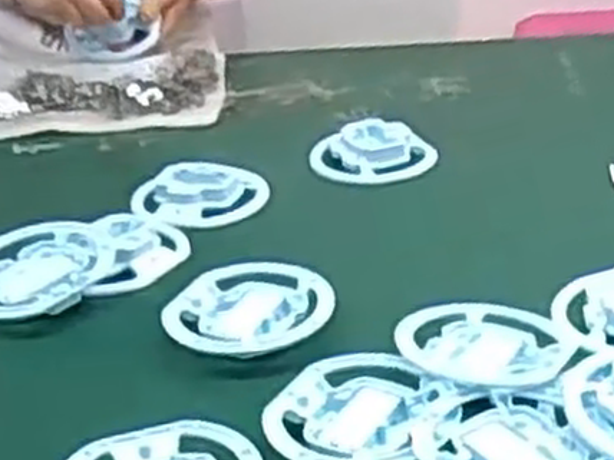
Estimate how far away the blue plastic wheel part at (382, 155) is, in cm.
93.1
